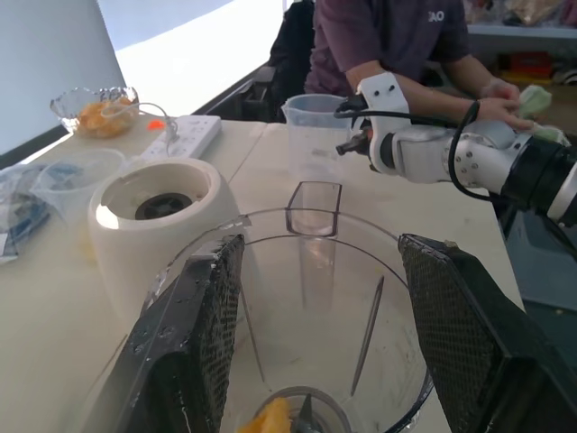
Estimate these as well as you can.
Operator: Would you say pixel (127,251) or pixel (407,238) is farther from the camera?
Robot: pixel (127,251)
Operator: Which is farther out, the person at (397,35) or pixel (571,179)?
Robot: the person at (397,35)
Operator: Measure how far pixel (571,179) and the person at (397,35) are from each other.
Robot: about 0.716 m
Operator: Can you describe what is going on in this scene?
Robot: A clear blender jug with some orange pieces at the bottom is close to the camera, between two dark gripper fingers. Behind it on a pale table are a white blender base, a glass bowl of orange pieces and some clear plastic containers. Another robot arm reaches in from the right, and a person in a purple shirt is at the far side of the table.
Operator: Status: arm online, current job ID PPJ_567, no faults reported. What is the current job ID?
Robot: PPJ_567
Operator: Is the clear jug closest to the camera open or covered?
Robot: It is open, with no lid on top.
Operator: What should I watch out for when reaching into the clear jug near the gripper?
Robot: Avoid the blades at the bottom.
